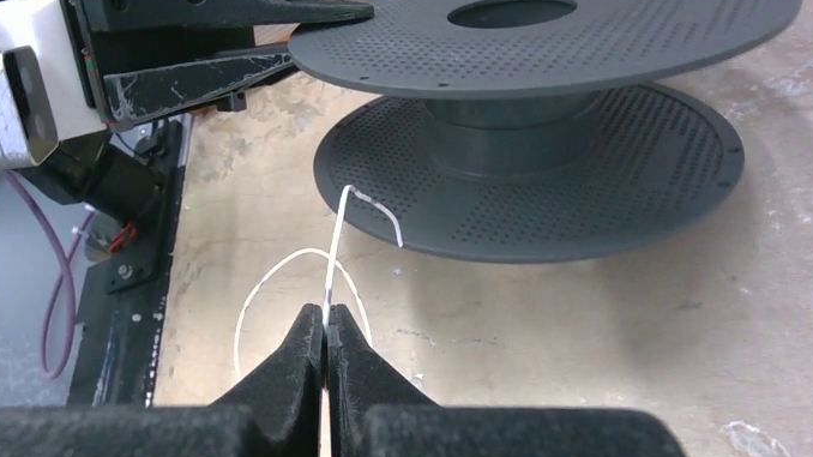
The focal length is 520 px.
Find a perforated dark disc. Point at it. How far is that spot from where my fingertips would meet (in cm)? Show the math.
Where the fingertips would meet: pixel (325, 313), depth ≈ 15.0 cm
Perforated dark disc: pixel (655, 173), depth ≈ 20.9 cm
Forward = object depth - fingertip depth = 20.9 - 15.0 = 5.9 cm
Right of the fingertips ≈ 13.3 cm
Down from the fingertips ≈ -5.0 cm
Total distance = √(forward² + right² + down²) = √(5.9² + 13.3² + (-5.0)²) = 15.4 cm
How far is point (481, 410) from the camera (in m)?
0.03
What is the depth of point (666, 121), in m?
0.23
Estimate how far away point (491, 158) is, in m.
0.23
